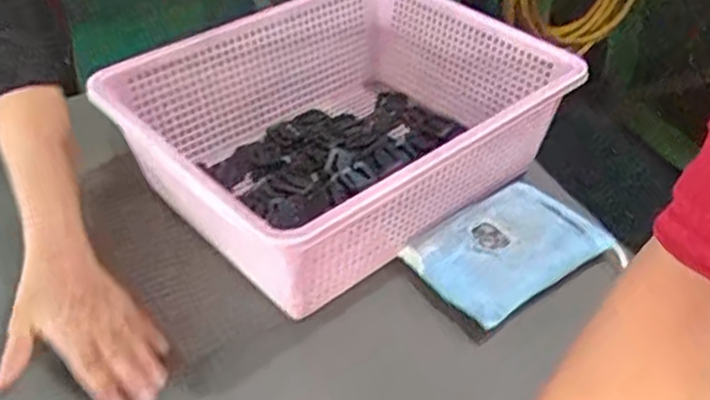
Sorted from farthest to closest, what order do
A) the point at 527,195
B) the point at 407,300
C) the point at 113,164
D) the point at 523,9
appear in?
the point at 523,9, the point at 113,164, the point at 527,195, the point at 407,300

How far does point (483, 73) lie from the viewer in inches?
32.45

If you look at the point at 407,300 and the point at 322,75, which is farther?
the point at 322,75

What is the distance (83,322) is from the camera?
1.894ft

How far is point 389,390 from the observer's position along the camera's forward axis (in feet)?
1.826

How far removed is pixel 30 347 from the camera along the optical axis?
1.855ft

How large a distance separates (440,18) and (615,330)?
0.608 meters

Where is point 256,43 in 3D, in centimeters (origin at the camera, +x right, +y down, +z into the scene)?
(-10.8, -17.1, 79.0)

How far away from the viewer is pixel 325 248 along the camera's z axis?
54.2cm

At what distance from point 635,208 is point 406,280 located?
1.572m

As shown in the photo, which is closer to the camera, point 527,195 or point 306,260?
point 306,260

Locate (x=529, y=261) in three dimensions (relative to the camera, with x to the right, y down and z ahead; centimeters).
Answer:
(15.4, 5.4, 63.2)

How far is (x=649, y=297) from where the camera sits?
0.323m

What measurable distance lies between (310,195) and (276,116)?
0.483 ft

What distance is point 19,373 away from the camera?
21.93 inches

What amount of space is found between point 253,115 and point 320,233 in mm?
335

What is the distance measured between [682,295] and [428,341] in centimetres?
28.7

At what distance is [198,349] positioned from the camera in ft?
1.931

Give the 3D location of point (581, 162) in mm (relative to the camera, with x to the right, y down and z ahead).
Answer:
(604, -101, 1911)

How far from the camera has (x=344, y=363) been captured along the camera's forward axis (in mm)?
572

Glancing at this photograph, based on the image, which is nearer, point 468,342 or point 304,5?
point 468,342

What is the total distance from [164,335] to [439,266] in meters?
0.236

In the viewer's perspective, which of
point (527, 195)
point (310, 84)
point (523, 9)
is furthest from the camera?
point (523, 9)
